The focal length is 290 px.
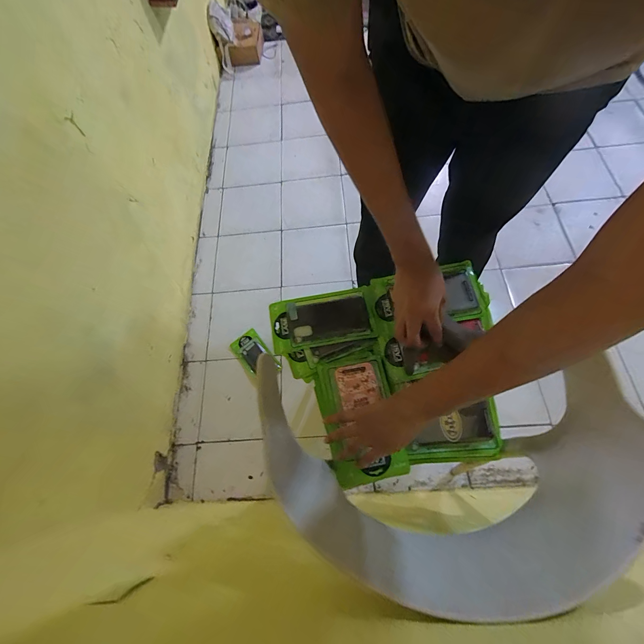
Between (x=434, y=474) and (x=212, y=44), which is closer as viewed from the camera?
(x=434, y=474)

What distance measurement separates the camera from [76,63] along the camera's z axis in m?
0.749

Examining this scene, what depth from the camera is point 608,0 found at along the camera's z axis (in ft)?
0.639

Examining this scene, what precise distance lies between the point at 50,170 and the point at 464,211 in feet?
2.968

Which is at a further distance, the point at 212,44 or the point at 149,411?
the point at 212,44

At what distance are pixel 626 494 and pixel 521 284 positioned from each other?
3.614 ft

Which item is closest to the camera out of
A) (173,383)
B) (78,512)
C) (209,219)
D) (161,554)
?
(78,512)

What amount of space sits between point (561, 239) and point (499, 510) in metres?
1.047

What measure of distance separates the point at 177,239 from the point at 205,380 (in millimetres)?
572

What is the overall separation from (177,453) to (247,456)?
0.243m

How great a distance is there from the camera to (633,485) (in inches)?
12.05

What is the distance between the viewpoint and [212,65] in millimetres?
1669

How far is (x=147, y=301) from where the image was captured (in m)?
0.950

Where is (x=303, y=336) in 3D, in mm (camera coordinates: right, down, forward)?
(-37, 30, 588)

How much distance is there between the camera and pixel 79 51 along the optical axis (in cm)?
76.5

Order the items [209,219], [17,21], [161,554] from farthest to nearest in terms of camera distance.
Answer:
[209,219] → [161,554] → [17,21]

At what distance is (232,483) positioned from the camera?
974mm

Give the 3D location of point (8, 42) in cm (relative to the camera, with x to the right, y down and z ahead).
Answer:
(-62.1, -55.5, 58.4)

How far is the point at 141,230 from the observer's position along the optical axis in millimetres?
969

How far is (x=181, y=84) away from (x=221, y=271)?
84.3 centimetres

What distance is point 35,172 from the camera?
0.621 meters

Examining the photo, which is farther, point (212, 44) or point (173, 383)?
point (212, 44)

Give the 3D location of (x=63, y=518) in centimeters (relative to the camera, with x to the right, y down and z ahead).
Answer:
(-62.2, 47.2, 70.8)
